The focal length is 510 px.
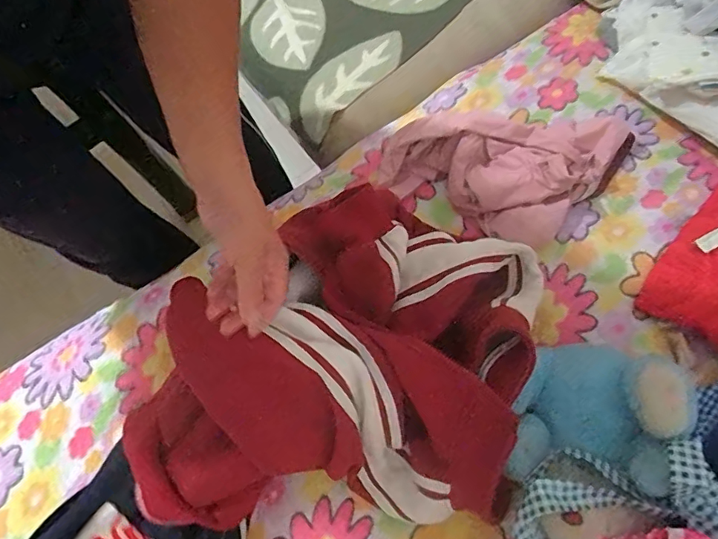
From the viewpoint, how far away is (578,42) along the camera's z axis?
72.7cm

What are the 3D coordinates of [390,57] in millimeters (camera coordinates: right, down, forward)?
(52, -339, 789)

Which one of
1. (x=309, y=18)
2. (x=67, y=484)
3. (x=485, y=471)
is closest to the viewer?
(x=485, y=471)

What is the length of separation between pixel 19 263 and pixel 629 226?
1399 millimetres

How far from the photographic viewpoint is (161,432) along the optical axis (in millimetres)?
539

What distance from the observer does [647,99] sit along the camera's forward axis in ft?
2.16

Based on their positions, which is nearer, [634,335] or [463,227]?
[634,335]

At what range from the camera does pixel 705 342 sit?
1.768 feet

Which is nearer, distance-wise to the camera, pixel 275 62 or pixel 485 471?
pixel 485 471

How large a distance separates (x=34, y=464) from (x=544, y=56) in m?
0.85

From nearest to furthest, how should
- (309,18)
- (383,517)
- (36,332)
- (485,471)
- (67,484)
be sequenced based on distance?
(485,471), (383,517), (67,484), (309,18), (36,332)

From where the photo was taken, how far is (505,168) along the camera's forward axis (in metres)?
0.63

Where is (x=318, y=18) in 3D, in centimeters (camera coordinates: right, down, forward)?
(-6.6, -41.2, 81.5)

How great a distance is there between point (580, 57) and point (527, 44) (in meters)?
0.08

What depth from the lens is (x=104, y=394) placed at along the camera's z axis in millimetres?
638

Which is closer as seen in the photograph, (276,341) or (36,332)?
(276,341)

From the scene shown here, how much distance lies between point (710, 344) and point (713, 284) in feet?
0.25

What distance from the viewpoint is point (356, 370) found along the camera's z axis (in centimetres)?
51.2

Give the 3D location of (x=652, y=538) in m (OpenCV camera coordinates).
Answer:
(0.248, 0.226, 0.427)

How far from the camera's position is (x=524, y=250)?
0.58 meters

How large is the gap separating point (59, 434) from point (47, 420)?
0.03m

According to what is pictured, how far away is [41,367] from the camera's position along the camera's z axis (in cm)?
67.6

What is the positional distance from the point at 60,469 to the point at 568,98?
31.40 inches
